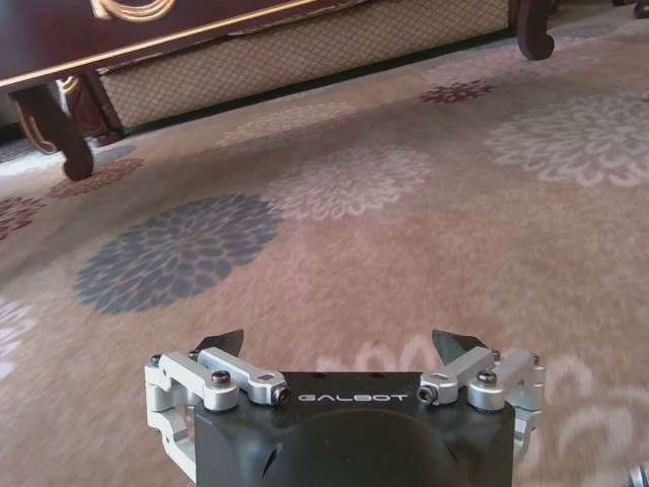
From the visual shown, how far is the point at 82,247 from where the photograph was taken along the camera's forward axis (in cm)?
80.2

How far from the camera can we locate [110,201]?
1.012 meters

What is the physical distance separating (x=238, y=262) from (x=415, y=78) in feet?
3.605

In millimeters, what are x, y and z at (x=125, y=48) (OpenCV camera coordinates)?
(-249, -254, 504)

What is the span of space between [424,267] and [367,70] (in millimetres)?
1421

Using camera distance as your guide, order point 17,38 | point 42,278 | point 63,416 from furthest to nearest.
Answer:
point 42,278, point 17,38, point 63,416

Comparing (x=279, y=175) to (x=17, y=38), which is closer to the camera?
(x=17, y=38)

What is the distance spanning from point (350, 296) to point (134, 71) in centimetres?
147.0

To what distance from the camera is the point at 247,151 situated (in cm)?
109.5

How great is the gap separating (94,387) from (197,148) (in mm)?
941

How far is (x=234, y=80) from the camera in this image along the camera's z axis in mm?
1583

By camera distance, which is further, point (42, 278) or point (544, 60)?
point (544, 60)

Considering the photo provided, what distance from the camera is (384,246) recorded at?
0.557 metres

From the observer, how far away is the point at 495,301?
1.386 feet

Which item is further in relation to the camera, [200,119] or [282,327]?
[200,119]

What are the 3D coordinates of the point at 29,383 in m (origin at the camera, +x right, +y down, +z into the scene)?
(-0.356, 0.168, 0.483)

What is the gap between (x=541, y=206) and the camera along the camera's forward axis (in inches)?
21.62

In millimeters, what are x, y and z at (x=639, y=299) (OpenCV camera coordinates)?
(309, 52, 380)

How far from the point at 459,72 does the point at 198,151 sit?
35.14 inches

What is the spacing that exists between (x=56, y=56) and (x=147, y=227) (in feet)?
1.208

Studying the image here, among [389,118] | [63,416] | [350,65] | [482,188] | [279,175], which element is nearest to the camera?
[63,416]

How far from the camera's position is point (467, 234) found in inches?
20.98

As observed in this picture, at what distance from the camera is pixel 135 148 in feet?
4.792
